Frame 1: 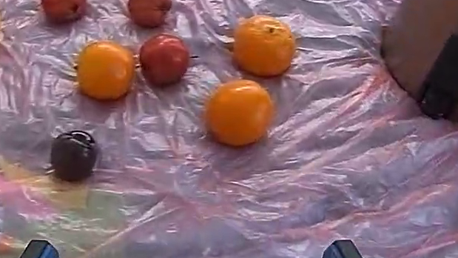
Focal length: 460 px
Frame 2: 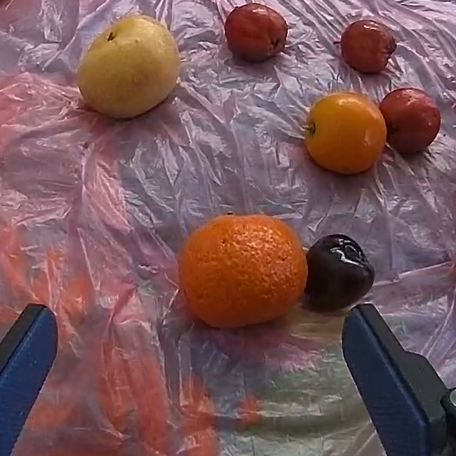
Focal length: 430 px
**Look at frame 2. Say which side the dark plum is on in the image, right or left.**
Right

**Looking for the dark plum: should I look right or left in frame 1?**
Left

